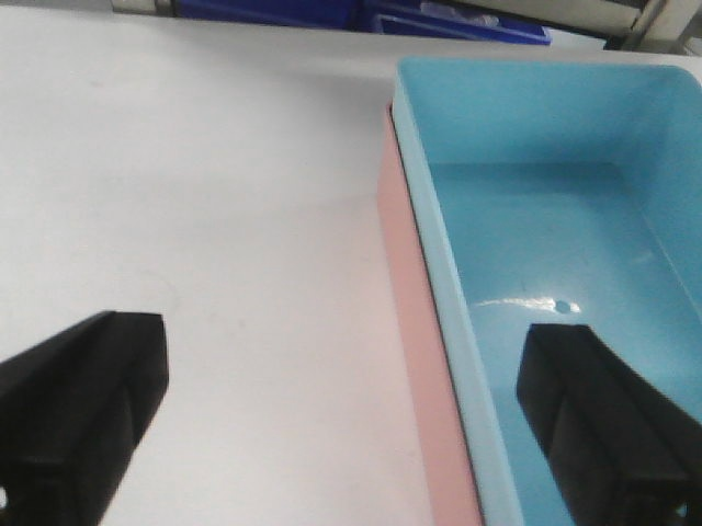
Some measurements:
Operator: How far does the camera sit from the spot at (387, 370), in millimeters? Format: JSON
Robot: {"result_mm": 358}
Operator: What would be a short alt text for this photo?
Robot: Gripper above a white table beside a light blue bin
Operator: Does the spot at (72, 425) or the spot at (454, 144) sit farther from the camera? Format: JSON
Robot: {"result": "spot at (454, 144)"}
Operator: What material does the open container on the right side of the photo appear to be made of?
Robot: It appears to be made of smooth, molded plastic.
Operator: What's the depth of the spot at (87, 128) in this frame, in millimeters? Format: JSON
Robot: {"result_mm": 439}
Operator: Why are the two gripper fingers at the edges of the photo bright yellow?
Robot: They aren't yellow; the two gripper fingers are black.
Operator: In terms of distance from the camera, does the blue box located at (548, 219) exceed the spot located at (411, 330)? Format: JSON
Robot: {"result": true}
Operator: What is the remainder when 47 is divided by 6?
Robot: The remainder is 5, because 6 times 7 is 42.
